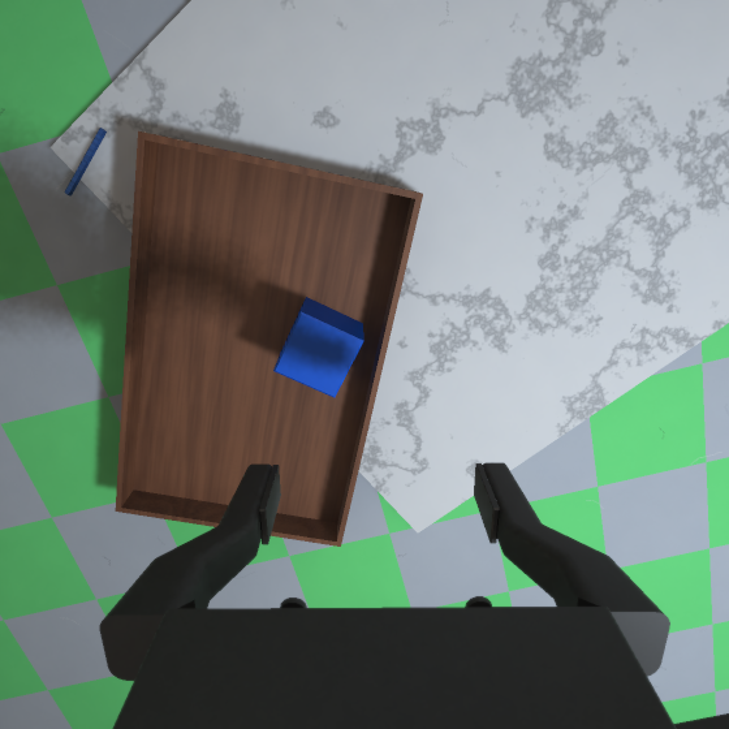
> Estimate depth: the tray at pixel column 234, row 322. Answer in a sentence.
The range from the camera to the tray at pixel column 234, row 322 is 249 mm.
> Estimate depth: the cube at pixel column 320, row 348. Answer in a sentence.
The range from the camera to the cube at pixel column 320, row 348 is 224 mm.
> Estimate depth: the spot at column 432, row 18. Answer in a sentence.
The range from the camera to the spot at column 432, row 18 is 211 mm.
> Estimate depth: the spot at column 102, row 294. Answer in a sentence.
The range from the camera to the spot at column 102, row 294 is 249 mm.
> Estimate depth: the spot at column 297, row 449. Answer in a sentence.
The range from the camera to the spot at column 297, row 449 is 272 mm.
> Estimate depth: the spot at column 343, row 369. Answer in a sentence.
The range from the camera to the spot at column 343, row 369 is 227 mm.
